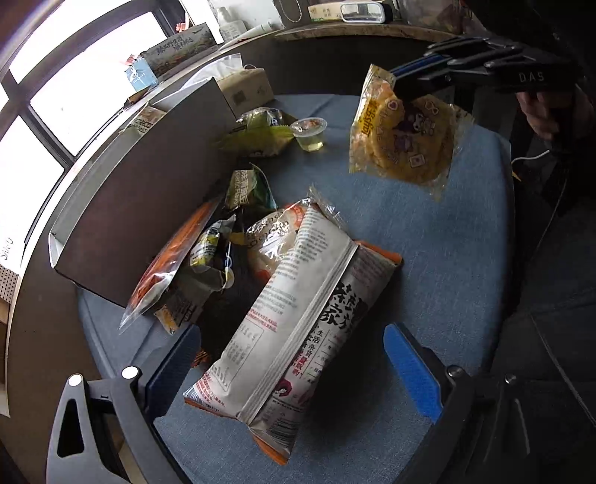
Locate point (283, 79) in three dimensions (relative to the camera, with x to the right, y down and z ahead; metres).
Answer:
(-0.031, -0.540, 0.537)

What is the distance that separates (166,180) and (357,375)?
26.2 cm

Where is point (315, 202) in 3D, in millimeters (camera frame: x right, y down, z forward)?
(20, -50, 202)

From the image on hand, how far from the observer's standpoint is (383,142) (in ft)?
0.44

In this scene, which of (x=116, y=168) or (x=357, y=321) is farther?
(x=116, y=168)

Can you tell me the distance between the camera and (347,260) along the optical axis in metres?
0.14

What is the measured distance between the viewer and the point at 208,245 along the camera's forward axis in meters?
0.15

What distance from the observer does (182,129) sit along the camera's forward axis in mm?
210

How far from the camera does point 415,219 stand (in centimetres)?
18.3

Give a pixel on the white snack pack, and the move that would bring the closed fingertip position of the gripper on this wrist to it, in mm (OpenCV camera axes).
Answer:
(298, 328), offset (3, 3, -11)

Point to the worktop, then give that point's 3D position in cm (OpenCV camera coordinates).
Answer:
[428,261], at (11.0, 0.3, 16.3)

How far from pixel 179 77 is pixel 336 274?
560mm

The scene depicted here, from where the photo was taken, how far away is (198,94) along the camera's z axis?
0.679 feet

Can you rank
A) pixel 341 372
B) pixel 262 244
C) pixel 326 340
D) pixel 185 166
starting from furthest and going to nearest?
pixel 185 166, pixel 262 244, pixel 341 372, pixel 326 340

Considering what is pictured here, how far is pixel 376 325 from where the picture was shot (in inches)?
6.08

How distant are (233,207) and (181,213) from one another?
0.279 feet

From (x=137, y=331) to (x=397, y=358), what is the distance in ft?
0.86

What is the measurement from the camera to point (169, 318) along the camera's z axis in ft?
0.60

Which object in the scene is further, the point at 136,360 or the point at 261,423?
the point at 136,360
